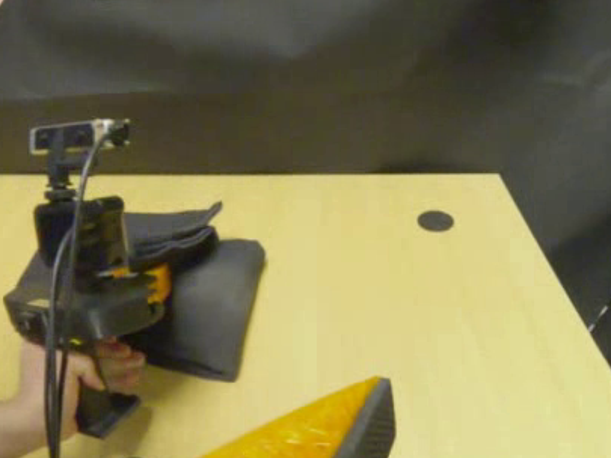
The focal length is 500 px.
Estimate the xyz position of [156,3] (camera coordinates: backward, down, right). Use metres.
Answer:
(-0.654, -0.365, -0.269)

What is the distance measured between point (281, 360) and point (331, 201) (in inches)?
13.72

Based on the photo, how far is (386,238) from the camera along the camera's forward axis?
27.61 inches

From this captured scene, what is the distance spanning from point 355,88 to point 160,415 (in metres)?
0.584

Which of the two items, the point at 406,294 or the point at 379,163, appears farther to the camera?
the point at 379,163

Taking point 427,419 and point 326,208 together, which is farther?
point 326,208

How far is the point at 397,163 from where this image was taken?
31.94 inches

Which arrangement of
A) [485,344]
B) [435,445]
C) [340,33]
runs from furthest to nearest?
[340,33], [485,344], [435,445]

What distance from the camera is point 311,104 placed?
75.1 cm

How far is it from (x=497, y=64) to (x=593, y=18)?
182 mm

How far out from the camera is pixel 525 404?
17.04 inches

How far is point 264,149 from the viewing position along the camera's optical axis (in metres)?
0.814

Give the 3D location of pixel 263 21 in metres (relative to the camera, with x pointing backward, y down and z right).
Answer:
(-0.664, -0.336, -0.087)

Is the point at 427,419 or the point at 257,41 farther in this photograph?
the point at 257,41

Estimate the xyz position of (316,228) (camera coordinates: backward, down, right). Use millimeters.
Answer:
(-739, -1, 16)

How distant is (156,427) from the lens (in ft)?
1.558

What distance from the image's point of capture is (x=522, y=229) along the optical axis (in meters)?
0.679

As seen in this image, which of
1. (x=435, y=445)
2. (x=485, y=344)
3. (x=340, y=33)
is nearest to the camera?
(x=435, y=445)

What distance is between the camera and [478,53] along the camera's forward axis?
25.98 inches

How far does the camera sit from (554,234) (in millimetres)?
881

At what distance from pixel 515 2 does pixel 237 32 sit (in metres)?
0.425

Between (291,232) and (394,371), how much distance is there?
0.306 meters

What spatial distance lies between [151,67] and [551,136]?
27.49 inches
